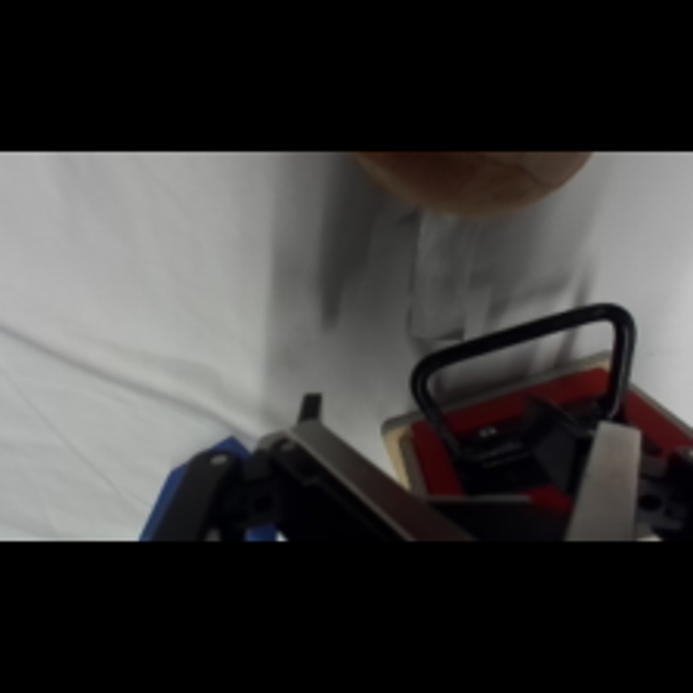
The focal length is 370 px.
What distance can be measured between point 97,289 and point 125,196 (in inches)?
2.03

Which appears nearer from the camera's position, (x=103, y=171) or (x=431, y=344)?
(x=103, y=171)

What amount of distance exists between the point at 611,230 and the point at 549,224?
0.110 feet

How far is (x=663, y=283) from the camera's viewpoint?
207mm

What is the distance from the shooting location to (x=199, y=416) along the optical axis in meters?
0.23

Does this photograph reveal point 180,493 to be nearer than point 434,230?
Yes

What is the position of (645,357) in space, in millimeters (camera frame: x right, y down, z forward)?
(182, 4, 229)

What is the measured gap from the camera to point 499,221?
189mm

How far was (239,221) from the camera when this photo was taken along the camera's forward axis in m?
0.18

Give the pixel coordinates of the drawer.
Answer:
[527, 440]

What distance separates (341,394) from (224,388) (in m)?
0.07

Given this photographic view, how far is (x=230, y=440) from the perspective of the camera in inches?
9.46

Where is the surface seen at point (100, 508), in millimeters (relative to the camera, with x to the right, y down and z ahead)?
(-175, 112, 265)

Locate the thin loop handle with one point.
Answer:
(533,344)

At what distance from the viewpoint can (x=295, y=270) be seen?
19.5cm

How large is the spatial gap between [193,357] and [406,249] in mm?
133

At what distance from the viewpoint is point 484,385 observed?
23.4 centimetres

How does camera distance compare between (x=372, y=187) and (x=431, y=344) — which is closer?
(x=372, y=187)

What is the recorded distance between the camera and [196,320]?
20.4 centimetres
